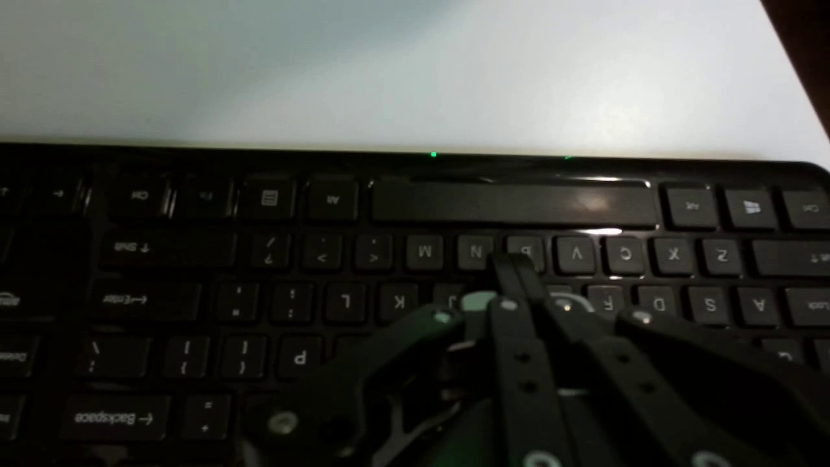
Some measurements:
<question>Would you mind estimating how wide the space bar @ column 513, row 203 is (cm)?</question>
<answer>1.6 cm</answer>
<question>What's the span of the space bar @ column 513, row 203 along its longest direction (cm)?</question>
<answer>11.1 cm</answer>
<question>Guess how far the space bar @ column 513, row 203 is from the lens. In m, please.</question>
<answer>0.185 m</answer>
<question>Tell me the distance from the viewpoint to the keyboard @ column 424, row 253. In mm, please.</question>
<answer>177 mm</answer>
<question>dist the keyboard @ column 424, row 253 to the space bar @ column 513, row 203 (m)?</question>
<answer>0.040 m</answer>
